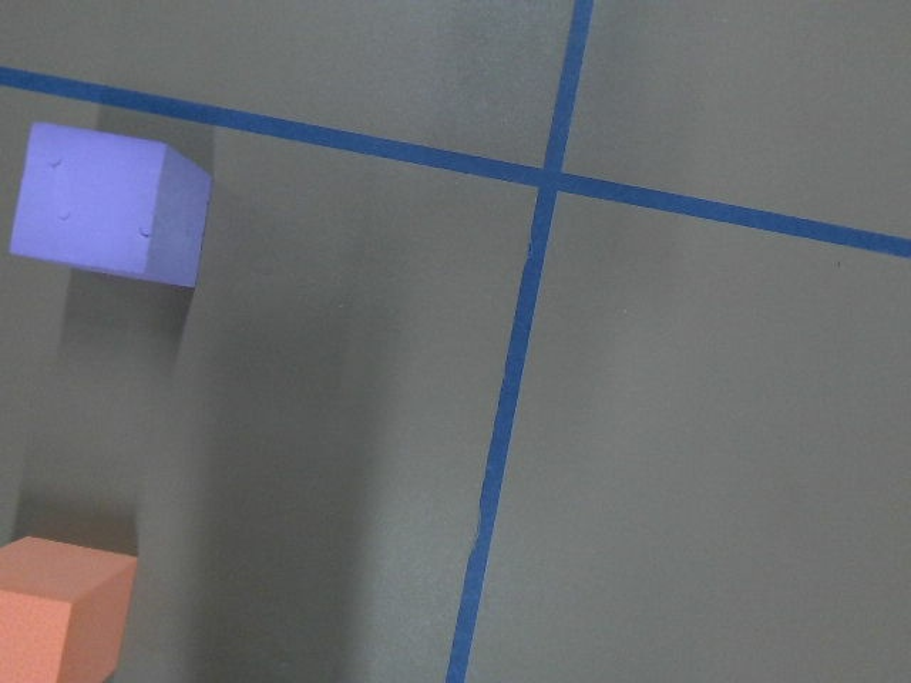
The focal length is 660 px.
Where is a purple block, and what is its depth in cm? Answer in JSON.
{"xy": [107, 198], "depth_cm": 29.3}
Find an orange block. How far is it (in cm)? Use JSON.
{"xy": [56, 611], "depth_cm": 28.9}
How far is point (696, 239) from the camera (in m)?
0.36
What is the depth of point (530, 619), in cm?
35.9
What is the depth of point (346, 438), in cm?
35.7
